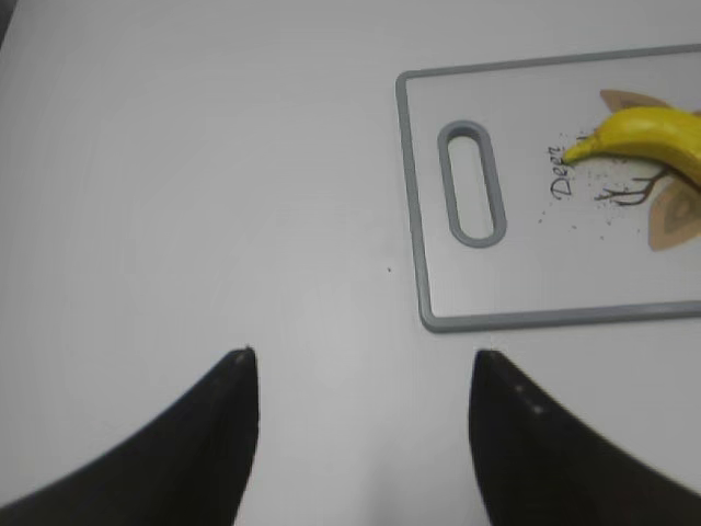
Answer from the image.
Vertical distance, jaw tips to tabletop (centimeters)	23.0
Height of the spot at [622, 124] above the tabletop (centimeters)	3.0
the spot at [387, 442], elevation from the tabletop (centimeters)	0.0
